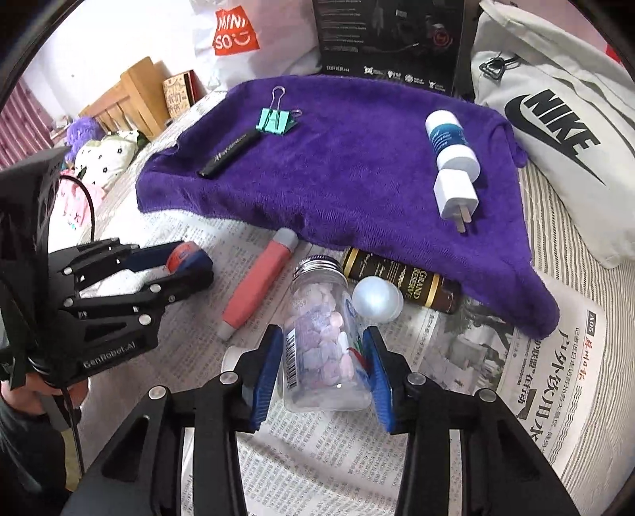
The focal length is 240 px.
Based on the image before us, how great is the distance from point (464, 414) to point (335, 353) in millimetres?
55

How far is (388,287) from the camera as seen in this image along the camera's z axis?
5.36 inches

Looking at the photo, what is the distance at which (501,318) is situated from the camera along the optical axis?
132 millimetres

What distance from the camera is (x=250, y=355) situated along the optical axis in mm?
90

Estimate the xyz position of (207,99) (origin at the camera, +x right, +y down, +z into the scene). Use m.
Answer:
(-0.219, -0.326, 0.341)

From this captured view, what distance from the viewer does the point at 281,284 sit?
16.5 centimetres

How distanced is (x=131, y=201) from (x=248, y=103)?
0.665 feet

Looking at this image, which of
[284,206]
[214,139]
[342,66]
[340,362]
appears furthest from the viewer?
[342,66]

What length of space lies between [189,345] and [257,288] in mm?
68

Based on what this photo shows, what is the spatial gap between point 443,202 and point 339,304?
0.113 meters

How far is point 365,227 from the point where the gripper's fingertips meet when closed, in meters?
0.065

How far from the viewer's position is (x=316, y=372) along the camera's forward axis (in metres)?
0.091

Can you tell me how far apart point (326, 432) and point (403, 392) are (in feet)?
0.249

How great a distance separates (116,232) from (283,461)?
29.7 centimetres

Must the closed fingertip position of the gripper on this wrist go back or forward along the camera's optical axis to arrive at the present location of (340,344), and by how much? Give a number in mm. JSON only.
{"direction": "back", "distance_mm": 34}

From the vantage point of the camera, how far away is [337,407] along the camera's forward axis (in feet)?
0.299

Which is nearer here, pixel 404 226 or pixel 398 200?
pixel 404 226

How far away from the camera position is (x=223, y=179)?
0.700 ft

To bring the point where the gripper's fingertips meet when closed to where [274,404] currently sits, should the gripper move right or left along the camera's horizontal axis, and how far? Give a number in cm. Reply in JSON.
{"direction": "left", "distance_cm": 3.1}

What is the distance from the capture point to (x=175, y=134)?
0.296m

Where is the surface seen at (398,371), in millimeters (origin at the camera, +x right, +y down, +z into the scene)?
(28, 37, 81)

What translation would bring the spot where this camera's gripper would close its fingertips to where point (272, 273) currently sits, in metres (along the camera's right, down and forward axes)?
(-0.034, -0.034, 0.030)

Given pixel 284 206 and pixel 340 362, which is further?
pixel 284 206

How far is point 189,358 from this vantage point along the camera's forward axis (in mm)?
145

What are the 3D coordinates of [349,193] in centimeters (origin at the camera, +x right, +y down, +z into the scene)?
(2.1, -6.1, 18.5)

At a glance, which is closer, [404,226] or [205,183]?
[404,226]

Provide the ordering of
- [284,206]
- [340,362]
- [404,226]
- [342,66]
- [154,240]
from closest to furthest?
[340,362], [404,226], [284,206], [154,240], [342,66]
